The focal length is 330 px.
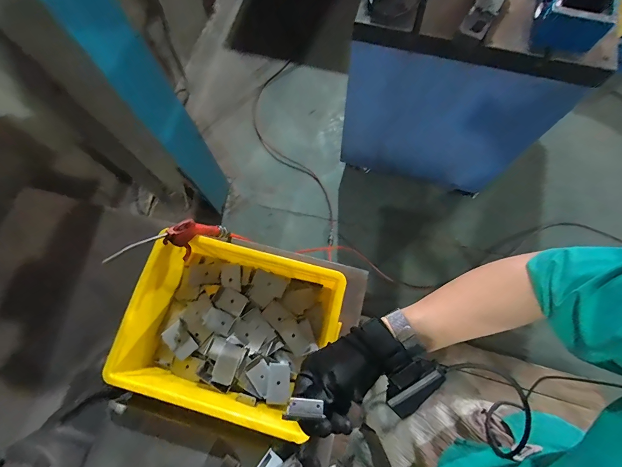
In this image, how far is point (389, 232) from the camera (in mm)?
1416

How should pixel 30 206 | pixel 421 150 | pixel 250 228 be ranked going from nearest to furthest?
pixel 30 206, pixel 421 150, pixel 250 228

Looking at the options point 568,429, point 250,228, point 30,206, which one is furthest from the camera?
point 250,228

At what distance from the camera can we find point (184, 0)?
5.063 feet

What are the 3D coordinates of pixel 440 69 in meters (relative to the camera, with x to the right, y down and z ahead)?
(0.346, -0.437, 0.870)

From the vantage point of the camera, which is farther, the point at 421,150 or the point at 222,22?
the point at 222,22

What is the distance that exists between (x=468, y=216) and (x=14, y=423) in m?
1.56

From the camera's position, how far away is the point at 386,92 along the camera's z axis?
1013 millimetres

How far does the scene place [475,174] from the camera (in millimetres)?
1308

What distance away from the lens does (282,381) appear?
564mm

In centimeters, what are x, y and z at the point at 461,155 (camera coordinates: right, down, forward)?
(57.2, -29.5, 123.8)

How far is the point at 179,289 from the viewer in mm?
628

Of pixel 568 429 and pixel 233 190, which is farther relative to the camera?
pixel 233 190

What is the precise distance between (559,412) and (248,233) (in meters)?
1.36

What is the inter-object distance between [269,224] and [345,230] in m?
0.34

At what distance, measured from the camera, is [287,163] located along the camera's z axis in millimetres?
1546

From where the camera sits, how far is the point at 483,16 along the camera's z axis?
0.74m

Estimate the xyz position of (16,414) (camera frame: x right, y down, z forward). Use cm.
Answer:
(-53.8, 33.0, 59.7)

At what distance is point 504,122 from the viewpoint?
3.396 ft

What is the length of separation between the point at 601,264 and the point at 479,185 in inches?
46.14

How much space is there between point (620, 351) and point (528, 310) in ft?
0.35

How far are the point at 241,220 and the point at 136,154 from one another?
1.587 ft

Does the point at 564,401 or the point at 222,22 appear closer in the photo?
the point at 564,401
